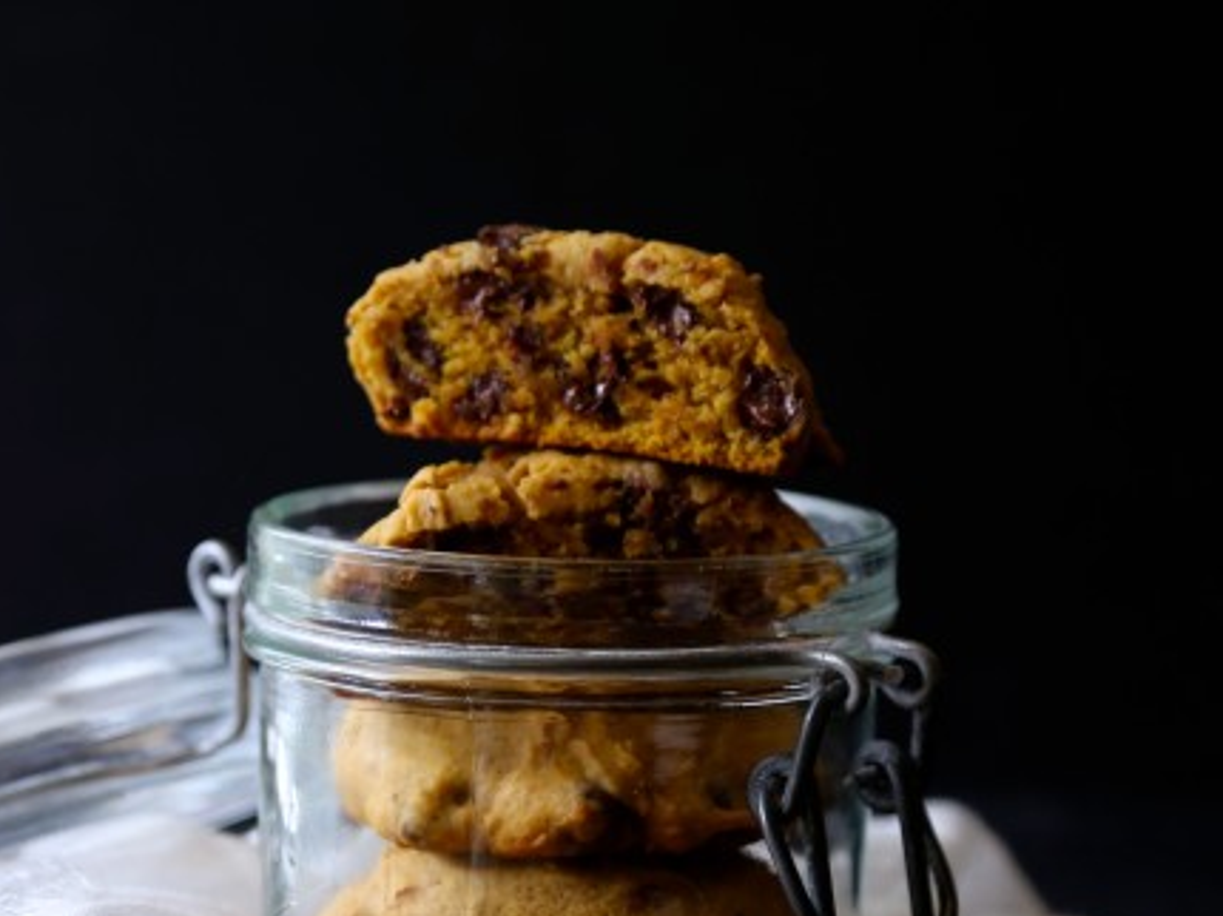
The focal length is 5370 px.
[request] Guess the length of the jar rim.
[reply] It's about 3.7 in long.
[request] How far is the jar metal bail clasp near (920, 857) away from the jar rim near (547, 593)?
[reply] It's about 2.6 in.
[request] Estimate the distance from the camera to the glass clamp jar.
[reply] Close to 30.4 in.
